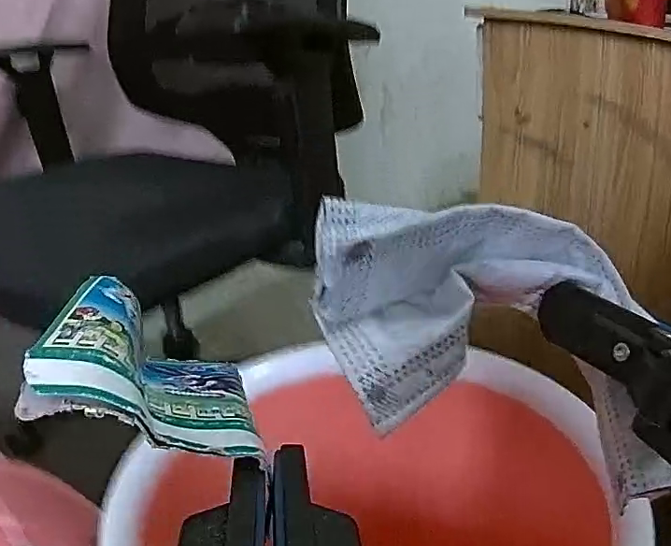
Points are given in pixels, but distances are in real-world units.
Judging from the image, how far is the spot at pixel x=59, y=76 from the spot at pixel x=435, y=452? About 33.7 inches
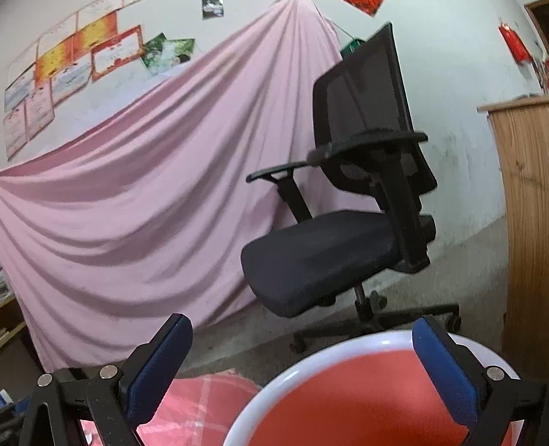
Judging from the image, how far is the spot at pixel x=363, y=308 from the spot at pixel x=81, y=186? About 45.4 inches
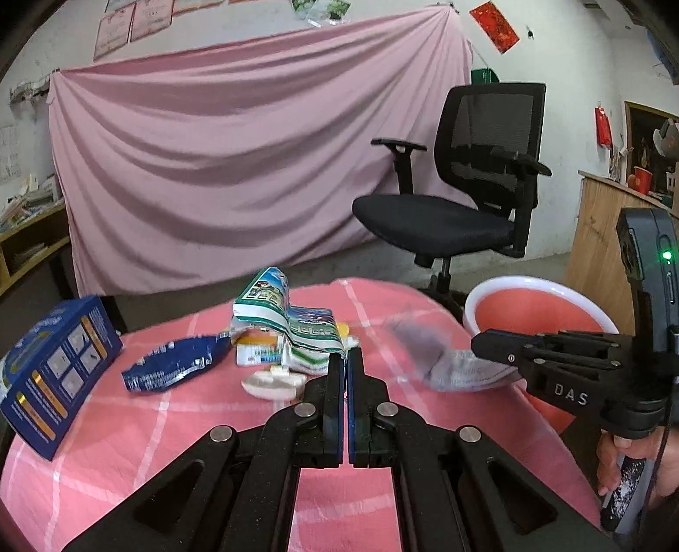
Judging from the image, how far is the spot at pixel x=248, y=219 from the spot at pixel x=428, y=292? About 28.1 inches
